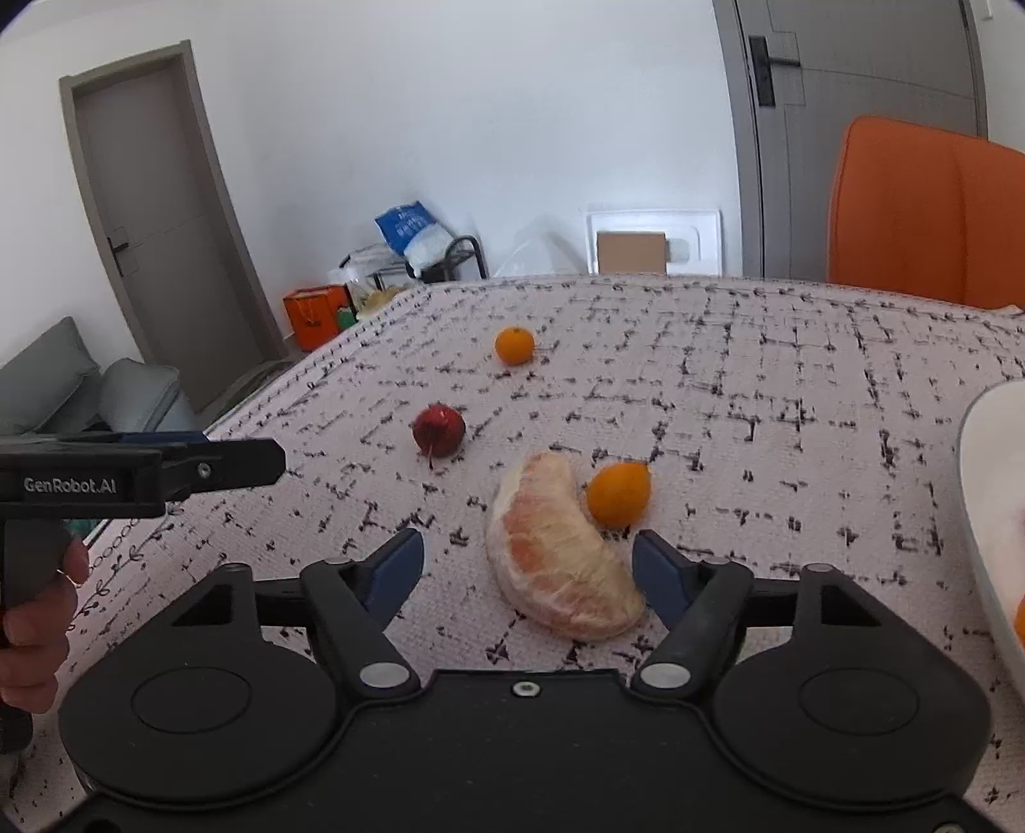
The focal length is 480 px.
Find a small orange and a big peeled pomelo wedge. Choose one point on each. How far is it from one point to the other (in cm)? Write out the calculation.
Small orange: pixel (619, 494), depth ~ 17.4 cm
Big peeled pomelo wedge: pixel (560, 557), depth ~ 15.5 cm
Gap in the image plane ~ 2.9 cm
Depth gap = 17.4 - 15.5 = 1.9 cm
Total distance = sqrt(gap in the image plane**2 + depth gap**2) = sqrt(2.9**2 + 1.9**2) = 3.5 cm
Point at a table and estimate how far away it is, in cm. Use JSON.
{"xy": [768, 397], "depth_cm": 22.2}
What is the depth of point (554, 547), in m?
0.159
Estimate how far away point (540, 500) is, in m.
0.178
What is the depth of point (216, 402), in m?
2.231
